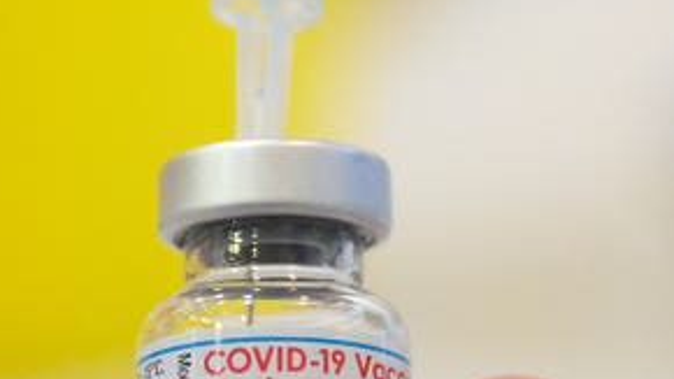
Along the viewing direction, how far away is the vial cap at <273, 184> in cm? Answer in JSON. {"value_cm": 26.8}
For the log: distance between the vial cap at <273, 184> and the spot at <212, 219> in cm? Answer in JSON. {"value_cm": 0.8}
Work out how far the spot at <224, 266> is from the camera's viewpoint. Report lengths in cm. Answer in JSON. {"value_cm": 27.4}
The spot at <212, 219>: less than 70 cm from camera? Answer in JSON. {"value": true}
